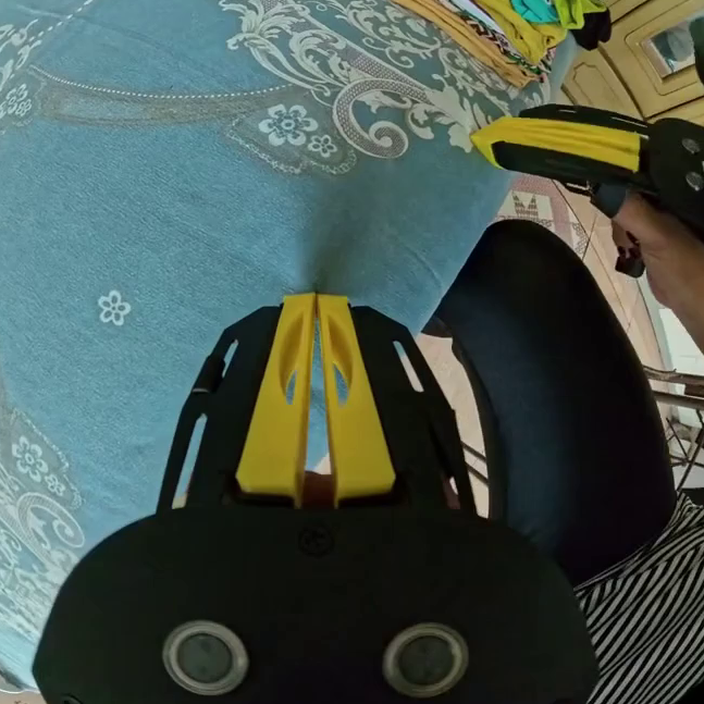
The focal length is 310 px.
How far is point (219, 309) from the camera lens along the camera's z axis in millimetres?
218

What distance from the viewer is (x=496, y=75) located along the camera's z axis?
0.272 meters

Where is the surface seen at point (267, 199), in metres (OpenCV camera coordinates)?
(-0.067, -0.122, 0.219)

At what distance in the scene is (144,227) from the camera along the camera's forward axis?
0.615 ft

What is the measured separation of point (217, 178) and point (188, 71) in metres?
0.121

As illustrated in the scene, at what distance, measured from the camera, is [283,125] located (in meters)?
0.212

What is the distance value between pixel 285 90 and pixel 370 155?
10.1cm

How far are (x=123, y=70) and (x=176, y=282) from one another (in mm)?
222

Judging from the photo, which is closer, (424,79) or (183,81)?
(183,81)

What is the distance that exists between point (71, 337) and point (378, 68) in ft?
1.263

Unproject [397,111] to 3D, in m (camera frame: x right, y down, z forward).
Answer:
(0.053, -0.234, 0.242)

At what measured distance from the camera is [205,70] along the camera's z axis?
0.176 metres

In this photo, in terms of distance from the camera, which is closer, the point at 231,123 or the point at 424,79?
the point at 231,123

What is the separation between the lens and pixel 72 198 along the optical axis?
15.9 cm

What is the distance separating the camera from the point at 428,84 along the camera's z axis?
0.809 ft

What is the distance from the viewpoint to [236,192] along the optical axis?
0.209m

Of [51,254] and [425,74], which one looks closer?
[51,254]

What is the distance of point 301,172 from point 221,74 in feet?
0.419

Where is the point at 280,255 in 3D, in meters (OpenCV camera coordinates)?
(-0.057, -0.077, 0.229)

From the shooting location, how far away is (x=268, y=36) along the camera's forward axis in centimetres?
18.5

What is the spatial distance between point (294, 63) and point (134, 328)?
0.927 ft
